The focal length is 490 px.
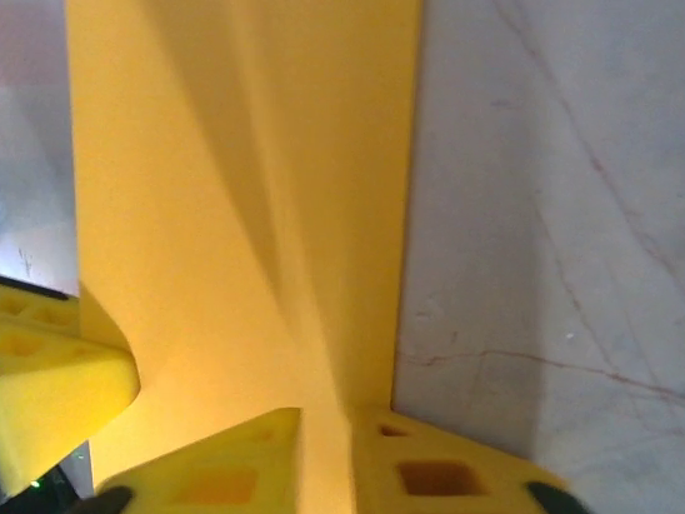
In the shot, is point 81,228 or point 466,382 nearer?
point 466,382

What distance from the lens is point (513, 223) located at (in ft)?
0.207

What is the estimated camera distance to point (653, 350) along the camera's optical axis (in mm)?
56

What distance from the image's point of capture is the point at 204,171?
0.334 feet

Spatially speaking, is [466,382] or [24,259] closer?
[466,382]

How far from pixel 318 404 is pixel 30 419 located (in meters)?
0.072

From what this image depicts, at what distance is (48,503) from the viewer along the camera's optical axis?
377 millimetres

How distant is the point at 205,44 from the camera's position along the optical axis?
9.2 cm

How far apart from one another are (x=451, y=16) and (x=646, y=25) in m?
0.021

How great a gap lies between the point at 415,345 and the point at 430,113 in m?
0.037

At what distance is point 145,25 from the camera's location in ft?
0.328

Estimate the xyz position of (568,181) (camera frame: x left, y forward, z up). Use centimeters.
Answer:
(-2.6, 5.7, 0.9)

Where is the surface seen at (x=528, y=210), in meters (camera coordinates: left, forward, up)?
(-0.023, 0.061, 0.006)

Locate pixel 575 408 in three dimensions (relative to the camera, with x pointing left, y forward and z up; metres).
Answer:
(-0.030, 0.065, -0.019)

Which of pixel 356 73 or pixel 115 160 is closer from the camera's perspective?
pixel 356 73

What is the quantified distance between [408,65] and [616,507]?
0.208ft

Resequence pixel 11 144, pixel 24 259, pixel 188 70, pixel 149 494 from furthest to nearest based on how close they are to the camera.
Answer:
1. pixel 24 259
2. pixel 11 144
3. pixel 188 70
4. pixel 149 494

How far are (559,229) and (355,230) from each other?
3.2 cm

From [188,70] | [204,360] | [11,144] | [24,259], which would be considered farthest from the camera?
[24,259]

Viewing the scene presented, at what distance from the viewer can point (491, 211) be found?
65 millimetres

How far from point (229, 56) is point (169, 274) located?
55 mm

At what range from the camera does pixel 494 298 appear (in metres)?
0.068

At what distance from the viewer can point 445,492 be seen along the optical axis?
0.243ft
